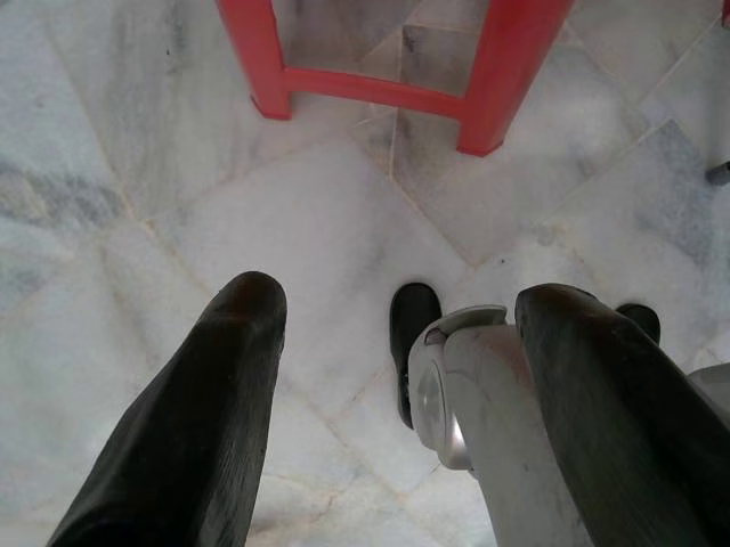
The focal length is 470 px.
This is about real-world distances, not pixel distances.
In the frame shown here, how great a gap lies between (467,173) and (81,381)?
0.60 m

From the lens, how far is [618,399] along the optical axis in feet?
0.21

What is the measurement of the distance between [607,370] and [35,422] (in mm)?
785

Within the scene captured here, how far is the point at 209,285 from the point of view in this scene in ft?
2.06

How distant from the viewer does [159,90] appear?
62.5 centimetres

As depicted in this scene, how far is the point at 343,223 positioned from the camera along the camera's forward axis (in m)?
0.62

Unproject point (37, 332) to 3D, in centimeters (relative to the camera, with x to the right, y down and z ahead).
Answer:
(-46.0, 8.0, 63.9)

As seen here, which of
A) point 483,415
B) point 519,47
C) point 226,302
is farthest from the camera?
point 519,47

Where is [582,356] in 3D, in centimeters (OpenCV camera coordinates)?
(3.4, 1.3, 7.4)

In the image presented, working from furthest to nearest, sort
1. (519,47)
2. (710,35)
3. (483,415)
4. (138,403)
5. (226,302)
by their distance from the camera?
1. (710,35)
2. (519,47)
3. (483,415)
4. (226,302)
5. (138,403)

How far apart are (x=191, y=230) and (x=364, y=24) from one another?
36.3 centimetres

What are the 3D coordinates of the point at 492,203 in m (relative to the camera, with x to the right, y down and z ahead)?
(0.166, -0.095, 0.619)

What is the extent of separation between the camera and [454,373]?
261mm

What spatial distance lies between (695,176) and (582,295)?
0.66 metres

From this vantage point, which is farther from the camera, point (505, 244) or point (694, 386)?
point (505, 244)

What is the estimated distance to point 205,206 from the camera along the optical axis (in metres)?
0.62

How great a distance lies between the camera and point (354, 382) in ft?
2.05

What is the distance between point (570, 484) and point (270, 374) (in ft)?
0.19

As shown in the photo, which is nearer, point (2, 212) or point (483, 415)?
point (483, 415)

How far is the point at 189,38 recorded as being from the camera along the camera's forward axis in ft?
2.04

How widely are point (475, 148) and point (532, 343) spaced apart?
53.6 cm

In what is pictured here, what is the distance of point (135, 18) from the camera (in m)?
0.63

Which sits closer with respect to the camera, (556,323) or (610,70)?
(556,323)
